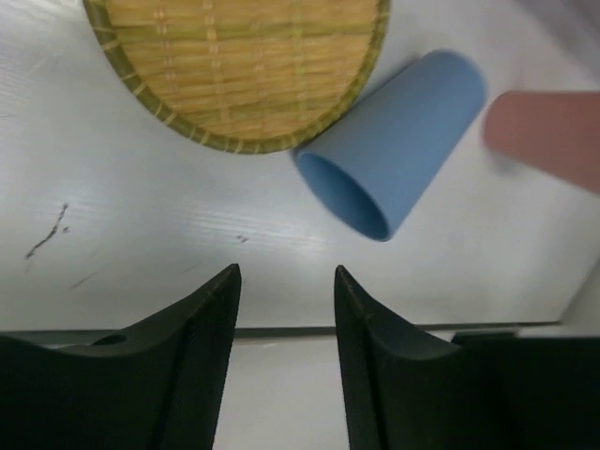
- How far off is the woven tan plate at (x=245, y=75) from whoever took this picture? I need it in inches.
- Somewhere near 8.8 in.
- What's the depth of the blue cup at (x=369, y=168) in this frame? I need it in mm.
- 219 mm.
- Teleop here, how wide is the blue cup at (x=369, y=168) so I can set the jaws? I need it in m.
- My estimate is 0.069 m.
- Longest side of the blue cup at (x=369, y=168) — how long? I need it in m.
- It comes to about 0.144 m.
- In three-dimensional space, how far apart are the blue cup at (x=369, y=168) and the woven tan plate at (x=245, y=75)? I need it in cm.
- Around 9.4 cm.
